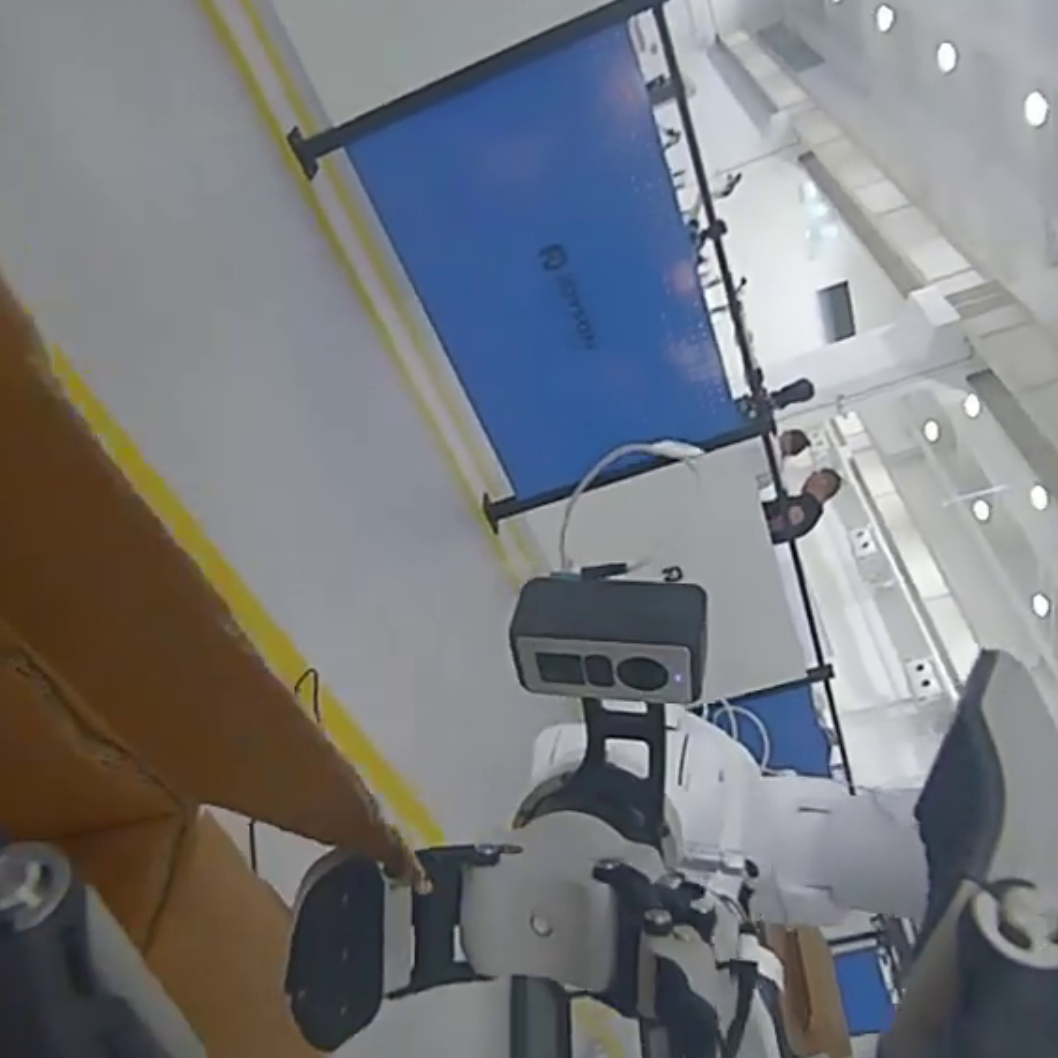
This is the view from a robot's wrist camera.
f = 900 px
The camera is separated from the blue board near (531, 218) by 281.2 centimeters.
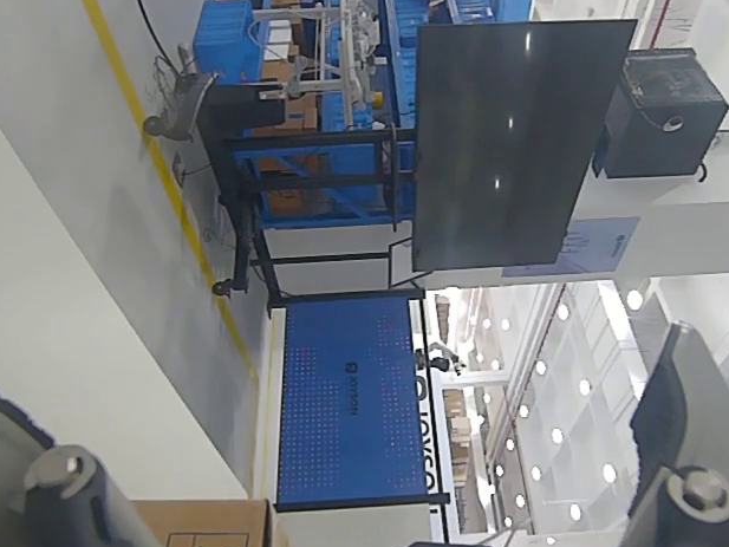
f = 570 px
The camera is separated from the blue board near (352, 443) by 345.2 centimeters.
